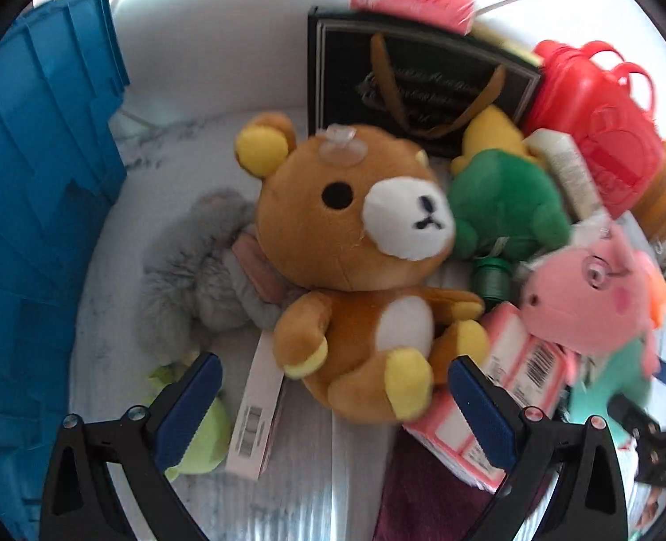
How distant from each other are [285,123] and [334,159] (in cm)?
5.0

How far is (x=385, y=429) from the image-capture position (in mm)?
178

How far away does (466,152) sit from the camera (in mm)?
267

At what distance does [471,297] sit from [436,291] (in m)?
0.025

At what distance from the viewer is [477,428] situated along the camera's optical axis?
0.075 m

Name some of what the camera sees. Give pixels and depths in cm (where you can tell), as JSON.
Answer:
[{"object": "grey plush", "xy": [191, 275], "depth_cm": 17.1}, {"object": "blue crate", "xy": [36, 226]}, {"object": "brown teddy bear", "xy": [359, 261], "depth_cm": 12.8}]

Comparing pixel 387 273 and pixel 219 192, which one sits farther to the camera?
pixel 219 192

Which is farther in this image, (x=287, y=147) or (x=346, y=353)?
(x=287, y=147)

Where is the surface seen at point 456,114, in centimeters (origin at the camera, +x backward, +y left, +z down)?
(-25.5, -14.2, -18.2)

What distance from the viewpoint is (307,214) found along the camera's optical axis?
12.9 centimetres

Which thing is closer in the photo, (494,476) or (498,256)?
(494,476)

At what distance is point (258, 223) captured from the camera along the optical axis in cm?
15.1

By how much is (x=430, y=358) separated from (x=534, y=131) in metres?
0.325

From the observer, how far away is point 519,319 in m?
0.160

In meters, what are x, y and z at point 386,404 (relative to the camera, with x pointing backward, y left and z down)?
(-0.099, -0.022, 0.054)

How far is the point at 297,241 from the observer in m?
0.134

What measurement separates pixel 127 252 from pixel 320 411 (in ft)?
0.863

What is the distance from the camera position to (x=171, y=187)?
0.949 ft
